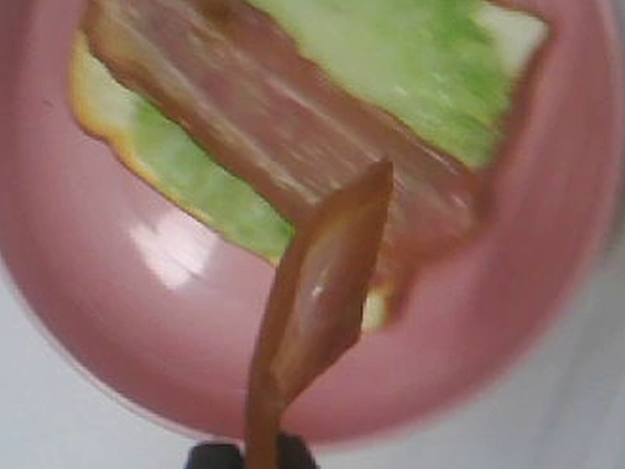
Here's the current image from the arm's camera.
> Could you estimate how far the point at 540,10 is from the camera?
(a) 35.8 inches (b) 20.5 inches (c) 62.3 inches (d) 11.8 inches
(d) 11.8 inches
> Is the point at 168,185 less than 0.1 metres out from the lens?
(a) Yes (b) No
(b) No
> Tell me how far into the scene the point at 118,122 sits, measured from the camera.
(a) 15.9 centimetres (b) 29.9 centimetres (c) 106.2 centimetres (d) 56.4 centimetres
(b) 29.9 centimetres
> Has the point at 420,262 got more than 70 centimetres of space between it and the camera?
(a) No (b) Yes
(a) No
